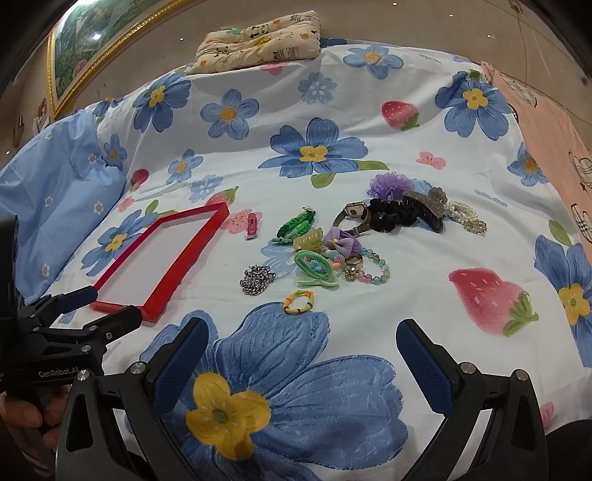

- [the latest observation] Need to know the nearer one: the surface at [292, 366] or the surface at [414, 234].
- The surface at [292, 366].
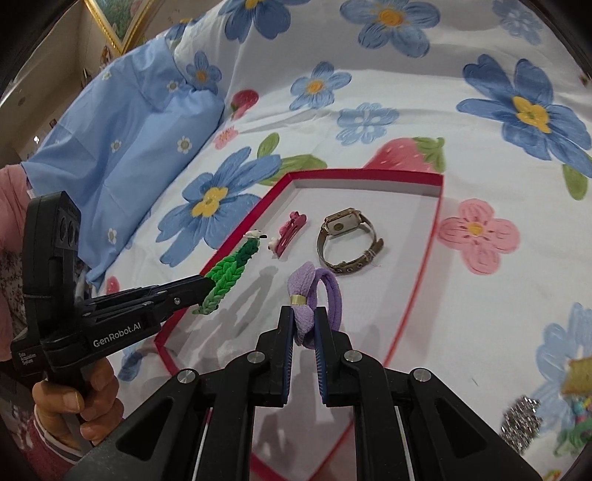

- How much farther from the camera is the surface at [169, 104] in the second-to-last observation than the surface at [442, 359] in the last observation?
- 0.415 metres.
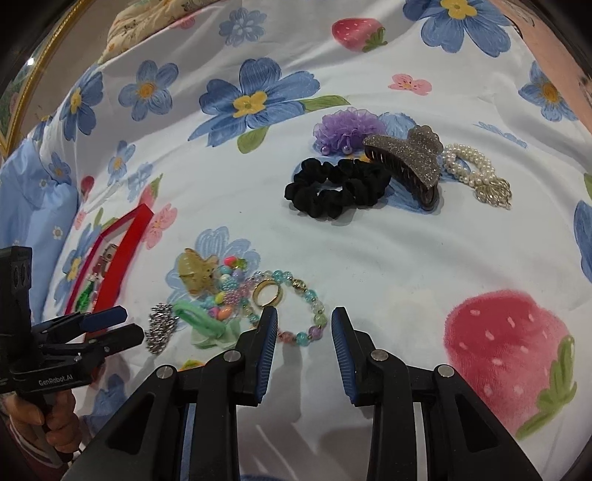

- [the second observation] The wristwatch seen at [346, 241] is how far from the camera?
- About 0.221 metres.
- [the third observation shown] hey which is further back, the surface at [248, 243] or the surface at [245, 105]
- The surface at [245, 105].
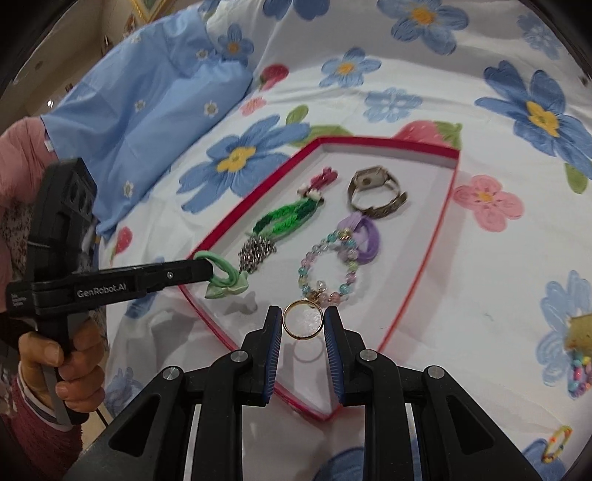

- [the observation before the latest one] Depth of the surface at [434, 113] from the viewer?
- About 0.236 metres.
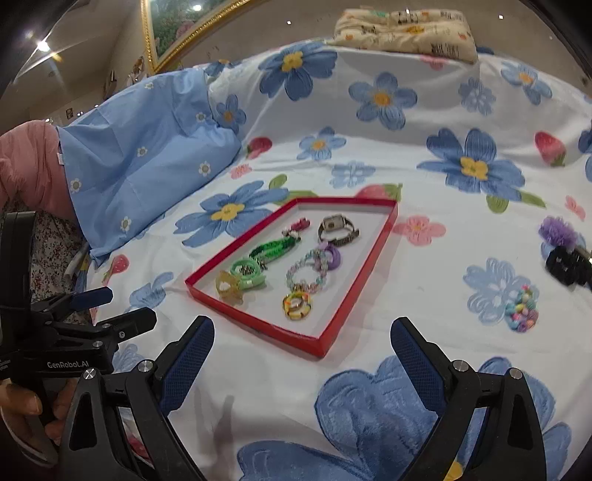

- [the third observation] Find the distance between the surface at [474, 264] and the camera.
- About 0.122 metres.
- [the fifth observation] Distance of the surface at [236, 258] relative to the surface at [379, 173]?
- About 0.362 metres.
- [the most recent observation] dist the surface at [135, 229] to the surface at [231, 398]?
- About 0.600 metres.
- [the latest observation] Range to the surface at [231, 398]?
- About 0.148 metres.
